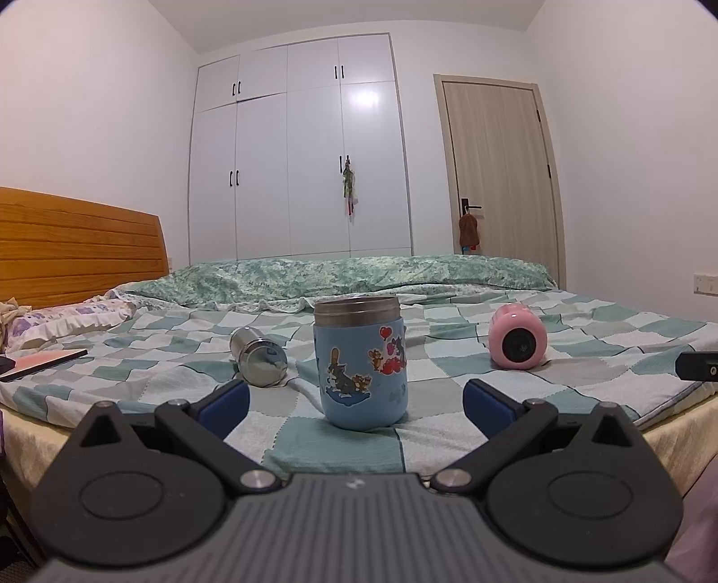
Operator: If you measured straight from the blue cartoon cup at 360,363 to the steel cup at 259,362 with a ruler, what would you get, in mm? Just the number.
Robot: 191
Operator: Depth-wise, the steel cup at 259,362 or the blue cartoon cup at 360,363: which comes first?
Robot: blue cartoon cup
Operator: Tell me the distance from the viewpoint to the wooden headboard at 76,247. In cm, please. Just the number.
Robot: 116.0
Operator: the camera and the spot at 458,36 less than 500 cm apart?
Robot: Yes.
